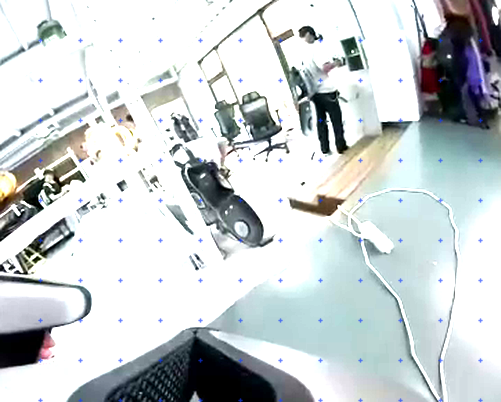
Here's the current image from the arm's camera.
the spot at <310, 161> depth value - 2.985 m
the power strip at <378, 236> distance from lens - 0.912 m
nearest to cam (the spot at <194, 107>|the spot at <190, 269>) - The spot at <190, 269>
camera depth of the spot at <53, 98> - 0.626 m
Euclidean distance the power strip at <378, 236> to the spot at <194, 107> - 5.766 m
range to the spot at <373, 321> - 0.635 m
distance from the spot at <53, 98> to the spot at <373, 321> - 1.564 m
